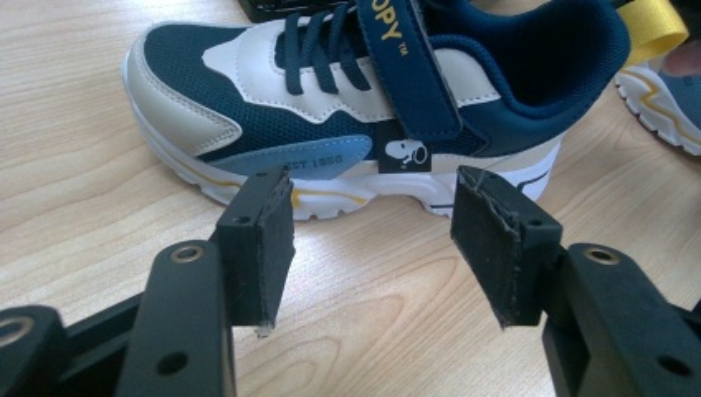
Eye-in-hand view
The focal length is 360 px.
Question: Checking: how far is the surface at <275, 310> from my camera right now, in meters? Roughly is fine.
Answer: 0.09

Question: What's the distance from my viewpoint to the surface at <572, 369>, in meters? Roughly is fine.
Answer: 0.07

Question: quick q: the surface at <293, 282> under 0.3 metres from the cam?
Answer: Yes.

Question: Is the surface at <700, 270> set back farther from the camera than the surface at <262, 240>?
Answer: Yes.

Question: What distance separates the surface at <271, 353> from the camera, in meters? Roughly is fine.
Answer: 0.15

